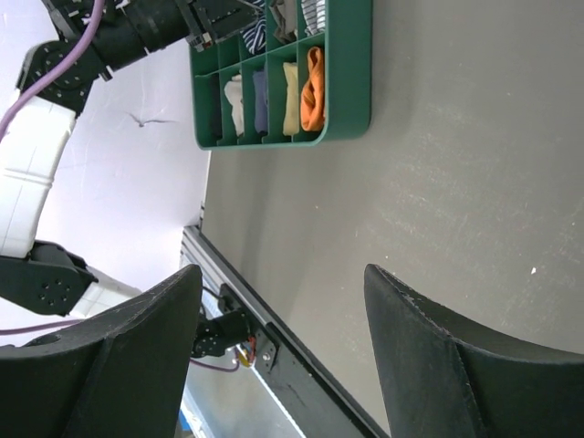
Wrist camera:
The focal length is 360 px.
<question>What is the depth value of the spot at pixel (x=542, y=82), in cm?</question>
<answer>29.1 cm.</answer>
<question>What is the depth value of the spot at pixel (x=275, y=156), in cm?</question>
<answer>57.6 cm.</answer>
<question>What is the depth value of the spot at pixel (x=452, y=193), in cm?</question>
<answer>36.3 cm.</answer>
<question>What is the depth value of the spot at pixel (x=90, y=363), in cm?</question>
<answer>6.4 cm.</answer>
